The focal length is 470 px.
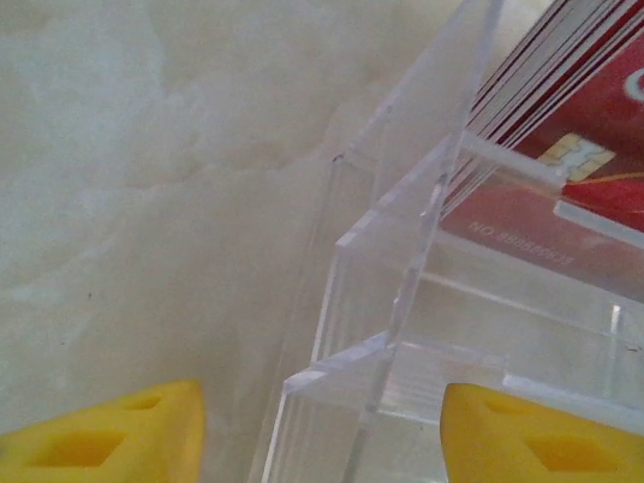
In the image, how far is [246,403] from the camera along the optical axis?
117 millimetres

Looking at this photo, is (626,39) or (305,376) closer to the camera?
(626,39)

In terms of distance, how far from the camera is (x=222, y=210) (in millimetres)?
119

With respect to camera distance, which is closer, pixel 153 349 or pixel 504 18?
pixel 153 349

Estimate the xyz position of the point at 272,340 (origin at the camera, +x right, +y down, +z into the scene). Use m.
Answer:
(-0.013, 0.025, 0.120)

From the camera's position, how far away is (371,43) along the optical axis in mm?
137

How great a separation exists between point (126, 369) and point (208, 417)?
0.022 metres

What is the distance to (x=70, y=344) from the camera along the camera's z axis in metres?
0.106

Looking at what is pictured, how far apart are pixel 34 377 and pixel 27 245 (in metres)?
0.029

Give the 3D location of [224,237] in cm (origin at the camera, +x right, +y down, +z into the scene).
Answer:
(-2.5, -0.1, 11.9)

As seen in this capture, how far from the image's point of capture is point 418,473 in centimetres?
12.9

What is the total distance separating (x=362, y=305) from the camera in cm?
12.8

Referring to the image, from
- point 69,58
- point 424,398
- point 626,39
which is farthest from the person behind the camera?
point 424,398

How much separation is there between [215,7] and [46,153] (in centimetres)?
5.7

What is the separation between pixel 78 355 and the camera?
0.106 meters

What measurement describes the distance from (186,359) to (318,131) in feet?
0.224

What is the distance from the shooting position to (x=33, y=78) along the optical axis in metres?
0.108
